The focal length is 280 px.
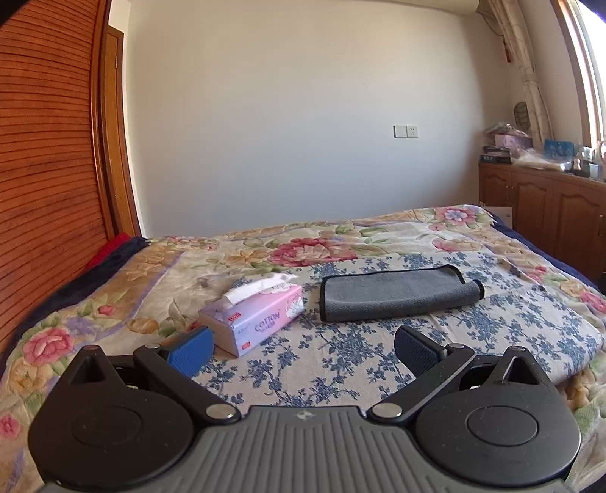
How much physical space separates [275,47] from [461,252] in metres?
1.66

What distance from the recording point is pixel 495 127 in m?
1.41

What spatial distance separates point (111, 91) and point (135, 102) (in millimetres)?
215

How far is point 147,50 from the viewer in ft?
4.39

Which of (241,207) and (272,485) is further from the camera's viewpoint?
(241,207)

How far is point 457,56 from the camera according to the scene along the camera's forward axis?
138.5 centimetres

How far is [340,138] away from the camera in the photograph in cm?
164.4

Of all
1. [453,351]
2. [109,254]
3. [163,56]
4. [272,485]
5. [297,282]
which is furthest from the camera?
[163,56]

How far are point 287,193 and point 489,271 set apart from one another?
4.611 ft

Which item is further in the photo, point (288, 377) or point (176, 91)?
point (176, 91)

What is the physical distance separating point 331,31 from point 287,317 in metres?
1.85

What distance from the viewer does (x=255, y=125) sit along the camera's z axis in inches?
63.10

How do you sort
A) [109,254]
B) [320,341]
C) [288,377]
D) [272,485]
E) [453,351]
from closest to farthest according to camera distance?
[272,485] < [453,351] < [288,377] < [320,341] < [109,254]

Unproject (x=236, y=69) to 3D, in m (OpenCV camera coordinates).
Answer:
(-0.443, -1.236, 1.458)

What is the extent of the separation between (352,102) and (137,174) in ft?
5.07

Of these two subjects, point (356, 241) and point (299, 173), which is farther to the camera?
point (299, 173)

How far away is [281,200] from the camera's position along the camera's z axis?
1.78 meters

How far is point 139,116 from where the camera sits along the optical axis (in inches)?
60.00

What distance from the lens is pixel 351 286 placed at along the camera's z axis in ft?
1.81

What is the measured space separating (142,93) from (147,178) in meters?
0.64

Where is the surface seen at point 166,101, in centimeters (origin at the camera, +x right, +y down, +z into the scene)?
(-93.9, -109.0, 150.3)

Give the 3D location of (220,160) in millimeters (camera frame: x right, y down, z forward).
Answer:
(-553, -656, 1678)

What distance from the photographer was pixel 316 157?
1685mm
